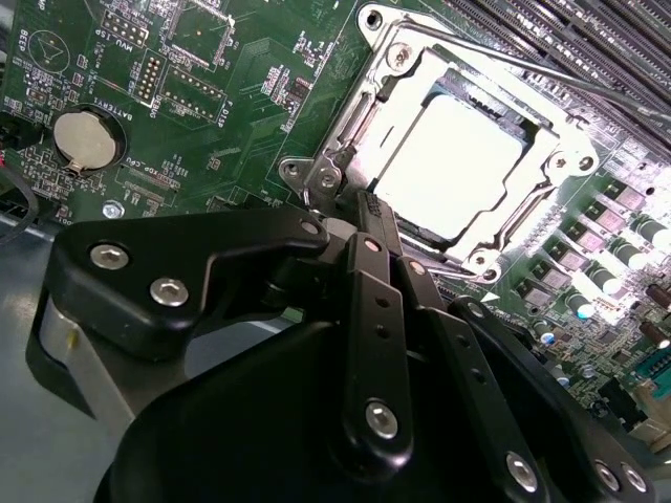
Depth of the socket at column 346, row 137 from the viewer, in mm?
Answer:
The socket at column 346, row 137 appears at a camera distance of 142 mm.
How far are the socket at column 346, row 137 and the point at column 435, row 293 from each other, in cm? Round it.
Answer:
The estimated distance from the point at column 435, row 293 to the socket at column 346, row 137 is 6 cm.
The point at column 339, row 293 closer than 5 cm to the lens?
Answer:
No
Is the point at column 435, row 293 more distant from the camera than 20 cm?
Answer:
No
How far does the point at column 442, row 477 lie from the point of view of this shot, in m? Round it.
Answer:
The distance from the camera to the point at column 442, row 477 is 0.07 m.
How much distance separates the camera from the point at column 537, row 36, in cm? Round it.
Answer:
The point at column 537, row 36 is at a depth of 13 cm.
